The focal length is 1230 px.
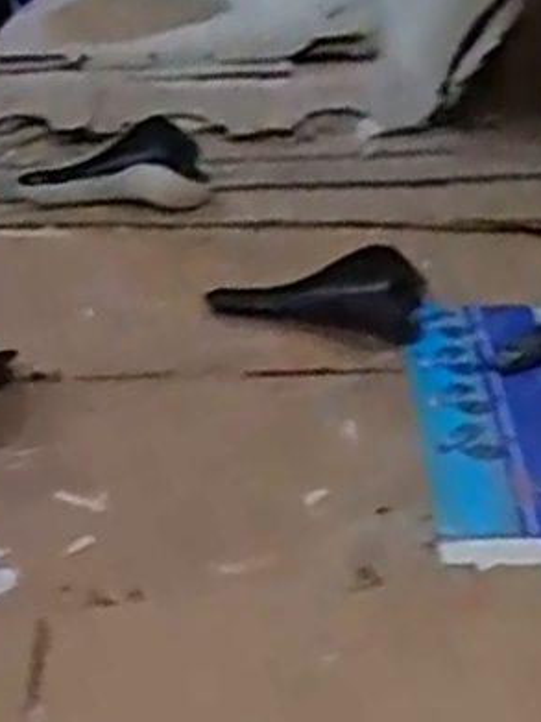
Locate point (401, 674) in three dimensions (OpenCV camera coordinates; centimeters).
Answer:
(11.4, 27.2, 104.3)

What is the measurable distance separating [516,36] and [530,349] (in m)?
0.61

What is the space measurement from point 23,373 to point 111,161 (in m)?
0.44

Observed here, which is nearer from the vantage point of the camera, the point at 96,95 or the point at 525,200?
the point at 525,200

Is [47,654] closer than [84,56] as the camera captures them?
Yes

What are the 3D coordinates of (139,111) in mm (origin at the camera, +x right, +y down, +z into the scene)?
(-193, -361, 1854)

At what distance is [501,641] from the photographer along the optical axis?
105.6 centimetres

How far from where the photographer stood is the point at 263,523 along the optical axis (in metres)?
1.12

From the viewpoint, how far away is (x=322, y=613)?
3.412 feet

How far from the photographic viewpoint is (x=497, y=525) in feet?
3.72

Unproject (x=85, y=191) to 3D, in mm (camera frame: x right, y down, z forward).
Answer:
(-249, -226, 1692)

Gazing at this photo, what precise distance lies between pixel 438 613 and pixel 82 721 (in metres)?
0.33

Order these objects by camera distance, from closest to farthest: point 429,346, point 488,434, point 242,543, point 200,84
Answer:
point 242,543 < point 488,434 < point 429,346 < point 200,84

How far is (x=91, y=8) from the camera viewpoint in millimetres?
2310

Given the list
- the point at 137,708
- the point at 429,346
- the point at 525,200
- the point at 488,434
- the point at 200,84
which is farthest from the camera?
the point at 200,84

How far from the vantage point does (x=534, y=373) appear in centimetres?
134.0

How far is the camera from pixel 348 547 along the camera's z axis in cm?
110.2

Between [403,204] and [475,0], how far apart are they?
0.33 metres

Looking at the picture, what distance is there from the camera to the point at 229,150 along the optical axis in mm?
1788

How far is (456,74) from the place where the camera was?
1837mm

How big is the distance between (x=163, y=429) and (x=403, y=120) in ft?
2.51

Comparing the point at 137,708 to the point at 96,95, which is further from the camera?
the point at 96,95

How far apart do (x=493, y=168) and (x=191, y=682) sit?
1.02 m
